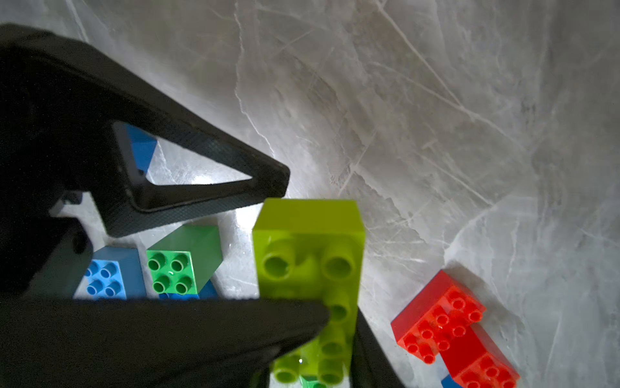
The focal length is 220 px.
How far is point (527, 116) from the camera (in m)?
0.14
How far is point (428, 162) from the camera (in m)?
0.15
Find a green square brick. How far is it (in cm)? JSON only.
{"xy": [184, 256], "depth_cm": 14.6}
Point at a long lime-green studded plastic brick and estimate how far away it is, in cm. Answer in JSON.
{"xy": [308, 236], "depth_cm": 6.1}
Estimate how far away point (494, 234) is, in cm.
16.4
